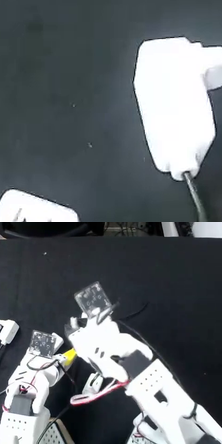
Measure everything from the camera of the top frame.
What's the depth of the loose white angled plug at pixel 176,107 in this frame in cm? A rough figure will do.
~19 cm

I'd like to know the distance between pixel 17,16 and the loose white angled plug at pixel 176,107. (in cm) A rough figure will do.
~11 cm

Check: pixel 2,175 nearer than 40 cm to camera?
yes

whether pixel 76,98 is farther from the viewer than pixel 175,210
yes

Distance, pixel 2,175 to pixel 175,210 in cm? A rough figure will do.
~7 cm

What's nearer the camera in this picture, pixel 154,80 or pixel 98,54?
pixel 154,80

